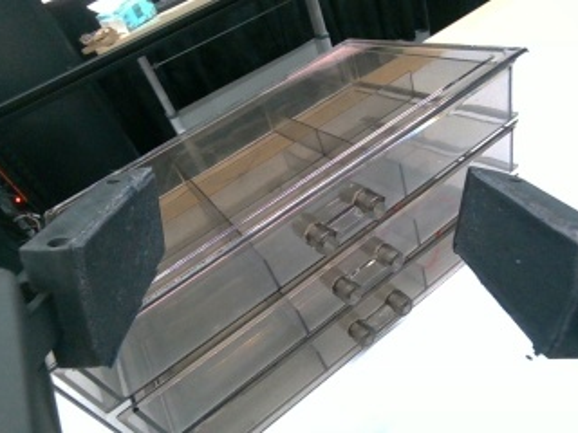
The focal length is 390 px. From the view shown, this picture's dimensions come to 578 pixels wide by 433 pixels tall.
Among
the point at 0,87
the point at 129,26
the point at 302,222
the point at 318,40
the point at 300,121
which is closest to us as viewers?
the point at 302,222

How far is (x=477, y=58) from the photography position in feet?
0.626

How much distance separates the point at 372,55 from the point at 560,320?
220 mm

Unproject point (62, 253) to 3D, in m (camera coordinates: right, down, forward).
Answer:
(-0.038, 0.006, 0.065)

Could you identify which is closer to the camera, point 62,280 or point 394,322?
point 62,280

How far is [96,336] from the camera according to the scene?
71mm

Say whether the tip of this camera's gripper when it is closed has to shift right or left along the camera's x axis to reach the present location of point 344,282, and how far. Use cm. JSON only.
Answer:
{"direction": "right", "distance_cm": 1.9}

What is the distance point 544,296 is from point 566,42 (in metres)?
0.424

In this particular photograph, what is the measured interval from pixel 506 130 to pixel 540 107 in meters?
0.159

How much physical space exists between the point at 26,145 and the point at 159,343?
5.178 ft

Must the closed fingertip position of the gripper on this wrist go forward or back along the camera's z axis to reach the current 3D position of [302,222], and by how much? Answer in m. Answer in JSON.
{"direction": "forward", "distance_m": 0.048}

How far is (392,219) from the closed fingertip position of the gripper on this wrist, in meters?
0.083

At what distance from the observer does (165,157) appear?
0.241 metres

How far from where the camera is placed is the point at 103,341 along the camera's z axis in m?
0.074

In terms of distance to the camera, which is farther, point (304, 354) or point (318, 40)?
point (318, 40)

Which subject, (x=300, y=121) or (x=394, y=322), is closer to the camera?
(x=394, y=322)

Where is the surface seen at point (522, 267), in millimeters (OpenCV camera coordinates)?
(49, 11, 81)

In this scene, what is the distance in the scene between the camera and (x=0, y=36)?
46.73 inches

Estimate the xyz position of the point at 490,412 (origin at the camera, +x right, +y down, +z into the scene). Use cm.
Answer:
(8.6, 8.4, 16.6)

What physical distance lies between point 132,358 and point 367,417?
10.9 cm

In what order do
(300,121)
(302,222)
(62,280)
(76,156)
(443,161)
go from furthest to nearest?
(76,156) → (300,121) → (443,161) → (302,222) → (62,280)

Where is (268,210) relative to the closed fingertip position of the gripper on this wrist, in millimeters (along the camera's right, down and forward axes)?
(-13, 2, 43)

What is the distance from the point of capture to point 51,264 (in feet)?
0.215

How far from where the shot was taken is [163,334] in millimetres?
142

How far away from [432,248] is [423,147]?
0.191 feet

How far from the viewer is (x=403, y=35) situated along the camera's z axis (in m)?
2.152

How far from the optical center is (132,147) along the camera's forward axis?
5.079 ft
